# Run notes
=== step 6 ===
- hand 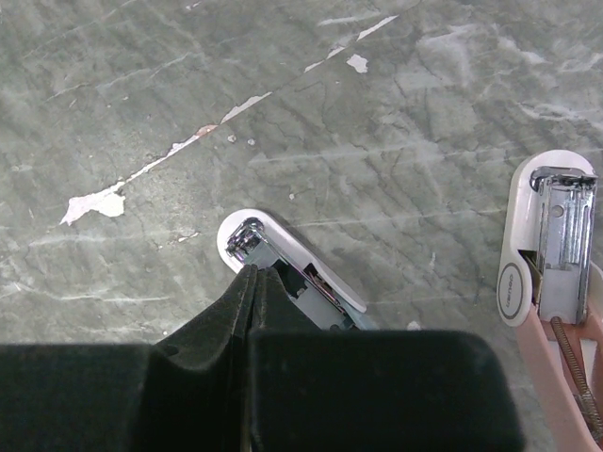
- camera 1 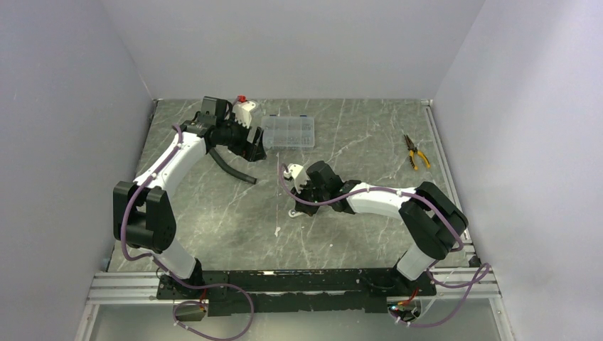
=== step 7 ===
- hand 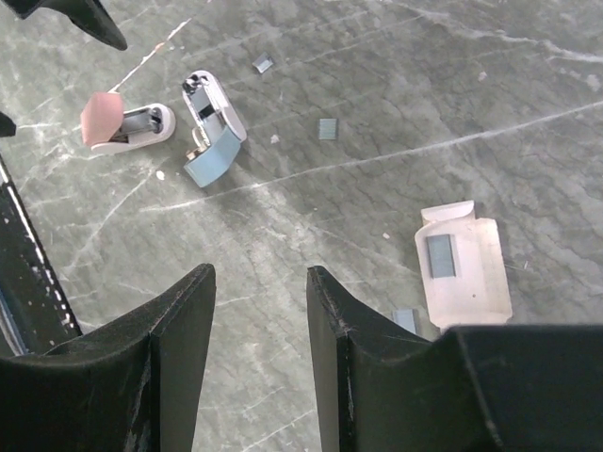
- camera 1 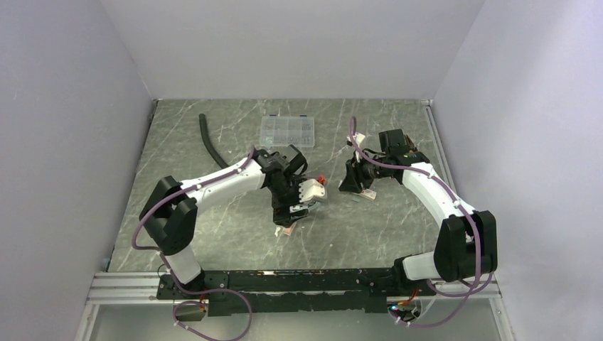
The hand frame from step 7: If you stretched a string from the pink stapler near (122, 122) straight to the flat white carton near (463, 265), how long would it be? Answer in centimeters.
~25.1 centimeters
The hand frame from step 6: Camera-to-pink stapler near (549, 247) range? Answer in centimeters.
~15.1 centimeters
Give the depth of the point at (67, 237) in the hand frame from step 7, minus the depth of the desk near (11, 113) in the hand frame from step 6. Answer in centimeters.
14.8 centimeters
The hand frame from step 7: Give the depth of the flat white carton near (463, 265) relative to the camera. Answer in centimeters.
~23.6 centimeters
